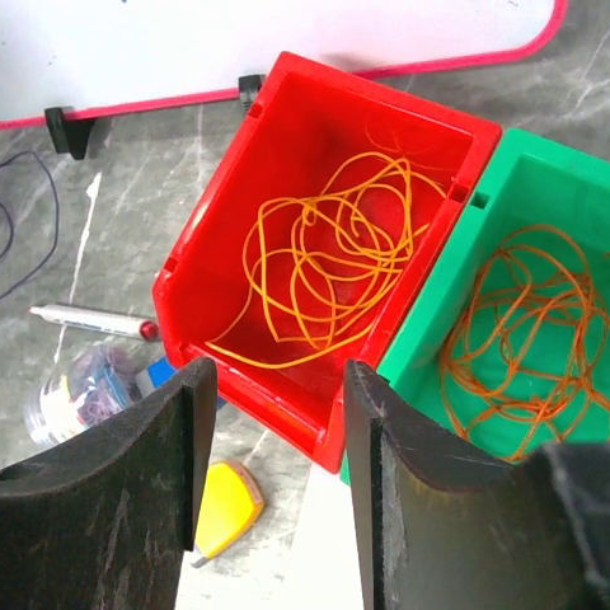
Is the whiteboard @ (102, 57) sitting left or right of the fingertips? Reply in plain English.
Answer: Confirmed: left.
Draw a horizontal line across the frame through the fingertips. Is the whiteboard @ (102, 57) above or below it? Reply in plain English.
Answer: The whiteboard @ (102, 57) appears above the fingertips in the frame.
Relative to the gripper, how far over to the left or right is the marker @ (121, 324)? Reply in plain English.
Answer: From here, 0.114 m left.
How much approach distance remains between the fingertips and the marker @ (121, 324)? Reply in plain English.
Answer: Approximately 0.143 m.
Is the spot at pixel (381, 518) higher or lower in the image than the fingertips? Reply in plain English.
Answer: In the image, the spot at pixel (381, 518) appears lower than the fingertips.
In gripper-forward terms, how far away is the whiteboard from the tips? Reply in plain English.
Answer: 0.263 m or so.
